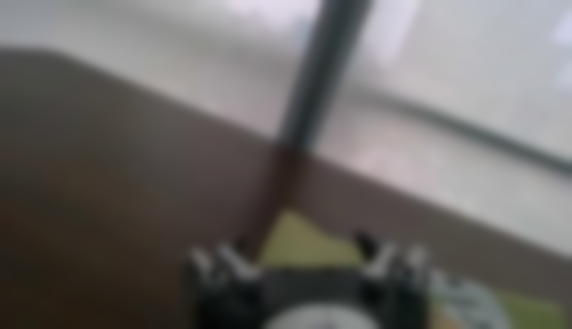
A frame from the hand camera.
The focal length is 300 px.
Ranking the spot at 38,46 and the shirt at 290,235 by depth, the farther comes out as the spot at 38,46.
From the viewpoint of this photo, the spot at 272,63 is 0.72 m away.
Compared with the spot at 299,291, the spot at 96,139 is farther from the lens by 0.22 m.
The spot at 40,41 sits 0.78 m from the camera.
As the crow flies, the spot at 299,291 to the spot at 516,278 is 0.42 m.
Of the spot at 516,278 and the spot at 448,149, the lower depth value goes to the spot at 516,278.
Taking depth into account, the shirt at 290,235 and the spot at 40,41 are 0.91 m apart.
